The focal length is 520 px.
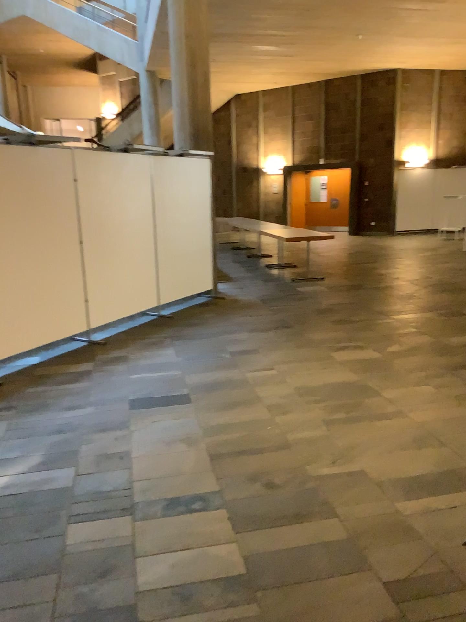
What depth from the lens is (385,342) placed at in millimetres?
4859

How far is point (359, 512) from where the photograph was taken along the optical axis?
8.25ft

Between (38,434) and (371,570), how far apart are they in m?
2.24

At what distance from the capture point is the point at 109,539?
7.71 ft

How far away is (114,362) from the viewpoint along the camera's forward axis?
15.4 feet

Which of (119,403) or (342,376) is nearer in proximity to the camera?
(119,403)

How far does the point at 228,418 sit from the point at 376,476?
1105 mm

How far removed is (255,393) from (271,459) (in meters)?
0.96

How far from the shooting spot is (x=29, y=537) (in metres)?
2.39

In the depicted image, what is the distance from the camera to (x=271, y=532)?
2.38 metres

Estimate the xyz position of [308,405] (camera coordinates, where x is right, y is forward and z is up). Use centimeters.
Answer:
(55, 375, -73)

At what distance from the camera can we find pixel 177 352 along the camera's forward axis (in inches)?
192

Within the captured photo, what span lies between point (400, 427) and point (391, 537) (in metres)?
1.14

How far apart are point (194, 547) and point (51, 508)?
0.80 metres

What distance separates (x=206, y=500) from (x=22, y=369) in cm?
266

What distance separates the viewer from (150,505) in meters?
2.60

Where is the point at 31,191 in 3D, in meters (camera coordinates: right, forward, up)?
(-1.75, 4.53, 0.98)

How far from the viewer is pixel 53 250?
479cm

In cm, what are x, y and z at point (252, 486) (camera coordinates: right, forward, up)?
(11, 277, -97)
